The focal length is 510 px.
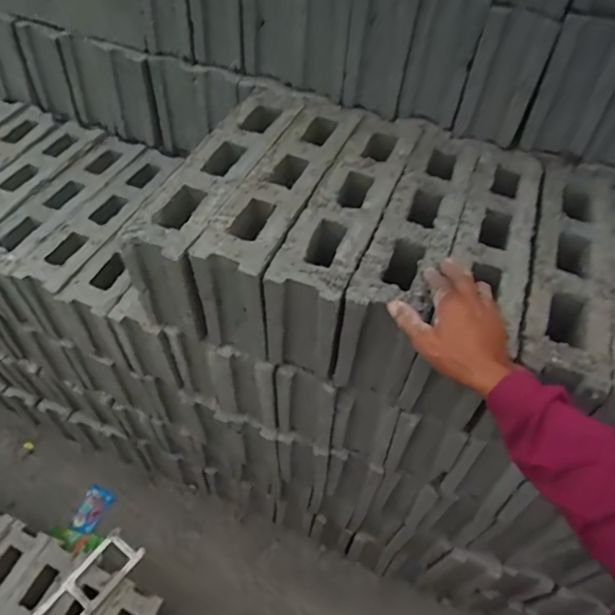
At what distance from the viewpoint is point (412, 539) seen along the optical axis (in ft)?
3.614

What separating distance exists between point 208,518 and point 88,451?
16.72 inches

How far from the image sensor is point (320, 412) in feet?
2.663

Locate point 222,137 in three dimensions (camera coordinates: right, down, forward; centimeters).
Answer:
(-13.1, -26.1, 78.7)

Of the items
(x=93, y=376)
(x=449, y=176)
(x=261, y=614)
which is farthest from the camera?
(x=261, y=614)

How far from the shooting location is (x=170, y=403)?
1051 mm

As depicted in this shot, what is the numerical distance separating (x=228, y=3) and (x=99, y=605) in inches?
45.48

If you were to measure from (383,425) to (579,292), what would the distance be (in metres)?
0.334

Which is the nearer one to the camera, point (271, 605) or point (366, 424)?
point (366, 424)

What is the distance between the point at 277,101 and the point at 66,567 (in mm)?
1013

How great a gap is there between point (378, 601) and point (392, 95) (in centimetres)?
120.1

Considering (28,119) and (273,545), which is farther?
(273,545)

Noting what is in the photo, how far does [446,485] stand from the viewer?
840 millimetres

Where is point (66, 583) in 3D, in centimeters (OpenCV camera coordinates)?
(-49.1, 56.3, 104.3)

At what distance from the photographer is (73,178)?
1.013 m

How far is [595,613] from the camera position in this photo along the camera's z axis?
3.361 ft

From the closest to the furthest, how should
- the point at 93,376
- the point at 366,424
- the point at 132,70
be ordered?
the point at 366,424 → the point at 132,70 → the point at 93,376

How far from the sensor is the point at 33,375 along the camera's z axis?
49.72 inches

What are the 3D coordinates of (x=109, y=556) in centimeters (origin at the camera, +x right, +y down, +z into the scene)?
(-47.3, 59.5, 122.5)

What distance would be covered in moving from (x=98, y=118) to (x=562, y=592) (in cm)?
136.8

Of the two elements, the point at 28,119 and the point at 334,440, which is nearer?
the point at 334,440

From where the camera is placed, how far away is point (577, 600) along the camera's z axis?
3.281ft

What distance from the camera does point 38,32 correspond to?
1.021 meters
